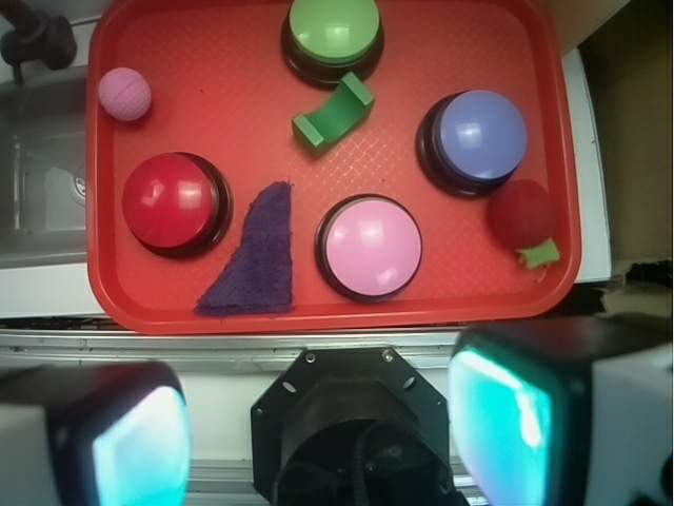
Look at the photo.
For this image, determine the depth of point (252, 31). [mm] Roughly 294 mm.
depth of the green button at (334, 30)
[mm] It's about 261 mm away.
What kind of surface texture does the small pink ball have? A dimpled, bumpy texture
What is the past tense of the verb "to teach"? Taught
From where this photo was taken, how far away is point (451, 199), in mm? The camera is 292 mm from point (451, 199).
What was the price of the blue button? The price cannot be determined from the photo.
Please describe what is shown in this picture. The picture shows a tray viewed from above, holding several round coloured buttons, a cloth, balls and small green objects, with parts of a robotic gripper in the foreground.
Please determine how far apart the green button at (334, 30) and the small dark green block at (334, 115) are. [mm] About 64 mm, straight-line.
